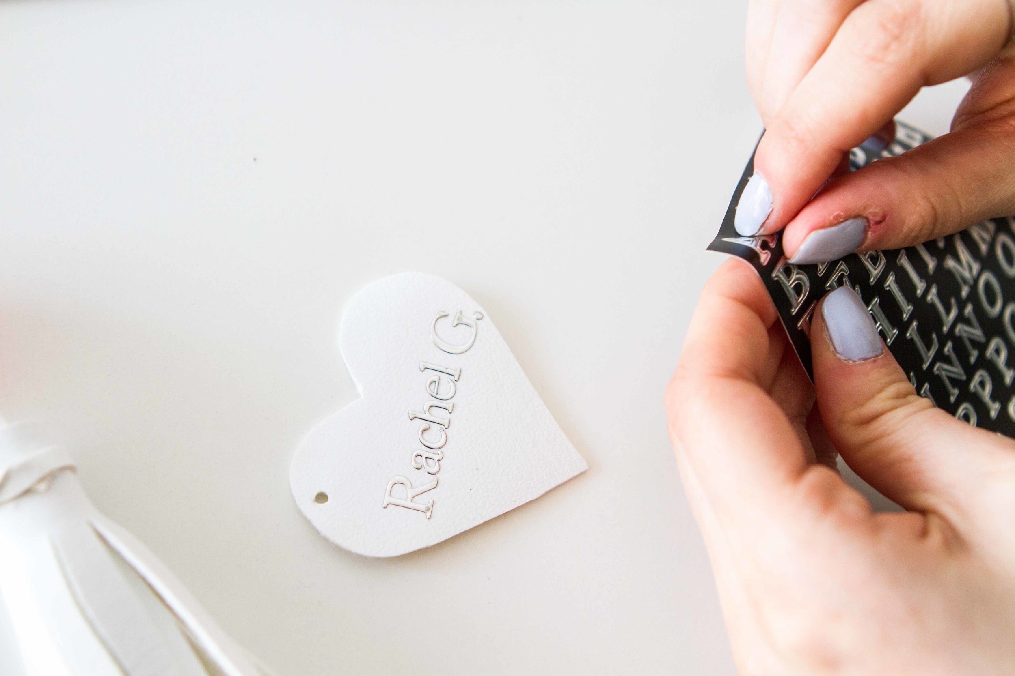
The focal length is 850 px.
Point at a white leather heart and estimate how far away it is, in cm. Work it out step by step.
Position in the image: (425, 425)
Endpoints: (381, 554), (470, 299)
Apparent size = sqrt((470 - 381)^2 + (554 - 299)^2) = 270 px
Physical size ≈ 6.2 cm
Distance = focal length * physical size / apparent size = 850 * 6.2 / 270 = 19.5 cm
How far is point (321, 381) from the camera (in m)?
0.201
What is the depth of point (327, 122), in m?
0.226
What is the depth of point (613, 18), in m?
0.248
